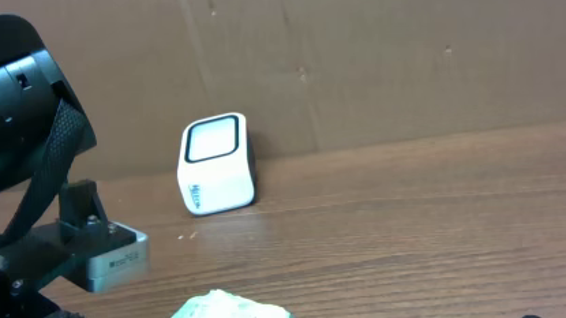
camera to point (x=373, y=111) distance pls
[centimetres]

60.6 centimetres.

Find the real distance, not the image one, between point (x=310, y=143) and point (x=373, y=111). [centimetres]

10.5 centimetres.

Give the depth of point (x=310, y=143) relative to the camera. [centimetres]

65.2 centimetres.

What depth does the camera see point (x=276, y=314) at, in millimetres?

209 millimetres.

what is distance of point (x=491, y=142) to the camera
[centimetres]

53.6 centimetres.

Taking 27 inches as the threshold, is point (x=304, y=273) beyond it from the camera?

No.

